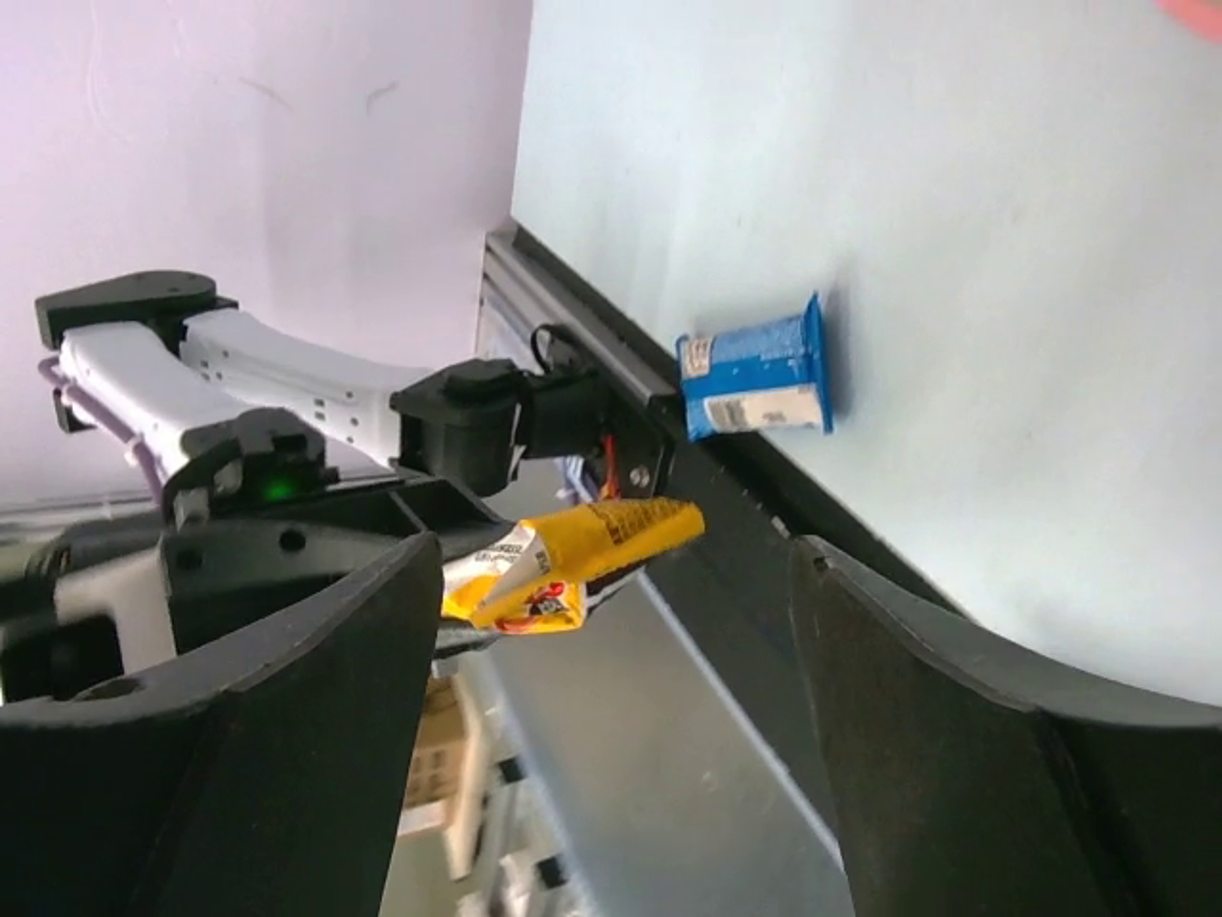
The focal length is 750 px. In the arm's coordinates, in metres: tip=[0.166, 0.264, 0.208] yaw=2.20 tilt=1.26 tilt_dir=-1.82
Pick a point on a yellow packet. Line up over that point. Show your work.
Yellow packet: at (524, 583)
Spot straight below the gripper: (1153, 494)
Error right in the image ~ -0.048 m
Error up in the image ~ -0.016 m
Image right, in the arm's axes = (cos(yaw), sin(yaw)) = (cos(2.20), sin(2.20)) = (-0.589, 0.808)
Image up, in the arm's axes = (-sin(yaw), cos(yaw)) = (-0.808, -0.589)
Move = error right * image right + error up * image up = -0.048 * (-0.589, 0.808) + (-0.016) * (-0.808, -0.589) = (0.041, -0.029) m
New position = tip + move = (0.166, 0.264) + (0.041, -0.029) = (0.207, 0.235) m
Length of the move = sqrt(0.041**2 + (-0.029)**2) = 0.050 m
Lined up to begin with (within 0.02 m)? 0.050 >= 0.02, so no
